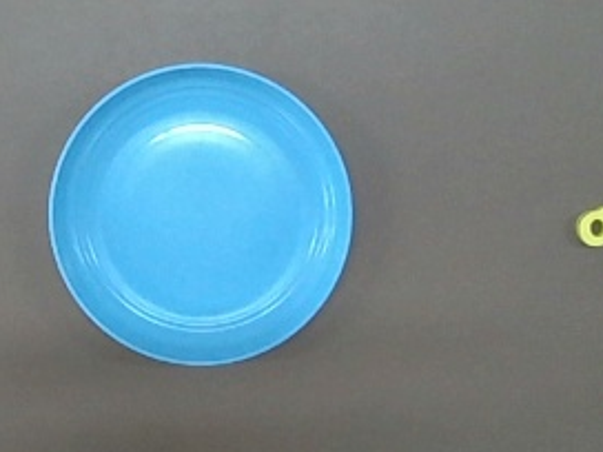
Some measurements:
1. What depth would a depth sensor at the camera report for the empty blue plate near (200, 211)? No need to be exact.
23 in.
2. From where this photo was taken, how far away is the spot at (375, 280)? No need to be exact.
24 in.
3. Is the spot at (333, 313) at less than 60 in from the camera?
Yes.
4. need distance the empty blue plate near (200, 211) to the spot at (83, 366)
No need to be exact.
5 in.
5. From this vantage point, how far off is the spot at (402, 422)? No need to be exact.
24 in.
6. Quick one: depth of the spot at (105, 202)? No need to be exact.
22 in.
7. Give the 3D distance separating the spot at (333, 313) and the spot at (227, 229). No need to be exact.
4 in.
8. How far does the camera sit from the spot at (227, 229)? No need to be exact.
23 in.
